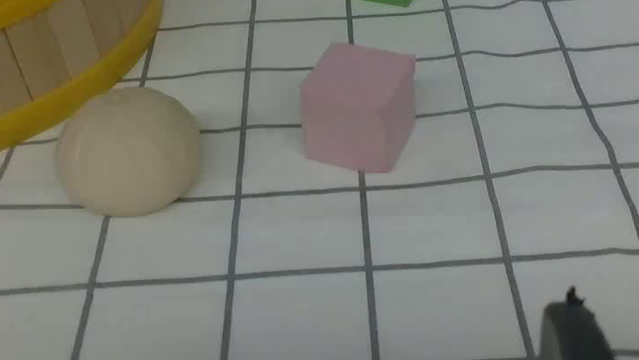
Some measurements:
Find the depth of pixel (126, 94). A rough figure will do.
301 millimetres

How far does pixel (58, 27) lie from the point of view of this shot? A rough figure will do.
328 millimetres

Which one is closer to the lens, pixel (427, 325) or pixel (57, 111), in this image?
pixel (427, 325)

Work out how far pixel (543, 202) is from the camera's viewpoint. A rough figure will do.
289 millimetres

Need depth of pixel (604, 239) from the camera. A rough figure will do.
274 millimetres

